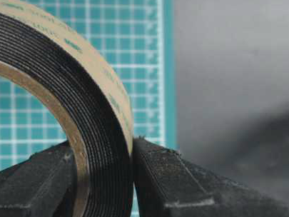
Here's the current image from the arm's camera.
- pixel (93, 153) z distance from camera: 132 mm
- depth reading for the foam located at (73, 87): 124 mm
- depth excess of pixel (277, 16) over pixel (76, 216): 197 mm
- pixel (2, 145) z distance from camera: 289 mm
- line length the foam located at (73, 87) to pixel (121, 51): 187 mm
